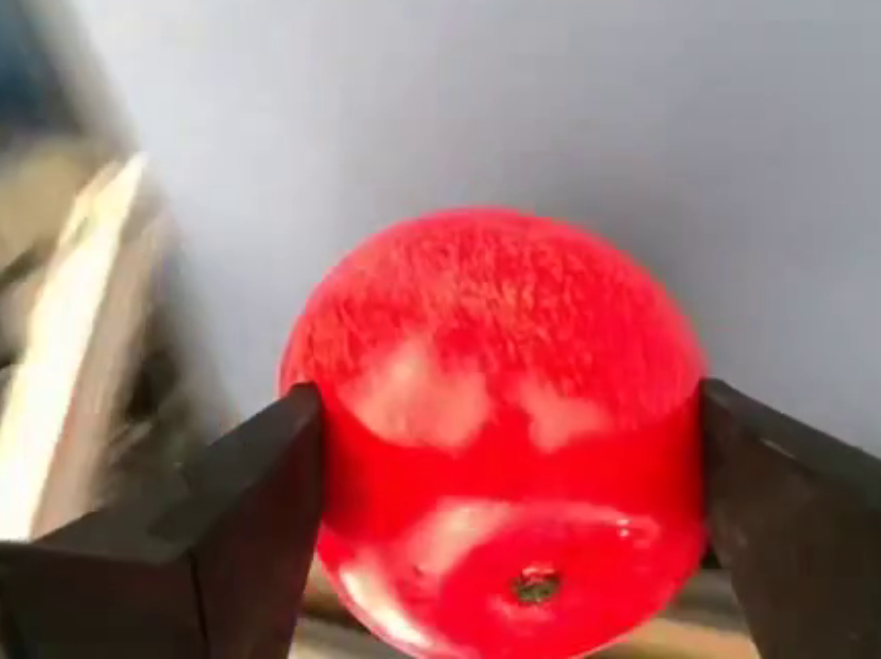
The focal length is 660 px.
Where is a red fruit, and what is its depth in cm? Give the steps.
Location: (492, 348)
Edge pixels: (327, 435), (696, 430)
Size in pixels = sqrt((696 - 327)^2 + (435 - 430)^2) = 369 px
Physical size ≈ 5.4 cm
Depth = focal length * physical size / size in pixels = 660 * 5.4 / 369 = 9.7 cm
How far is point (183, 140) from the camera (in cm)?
18.6
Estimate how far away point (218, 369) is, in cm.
22.3
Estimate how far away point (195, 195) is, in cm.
19.4
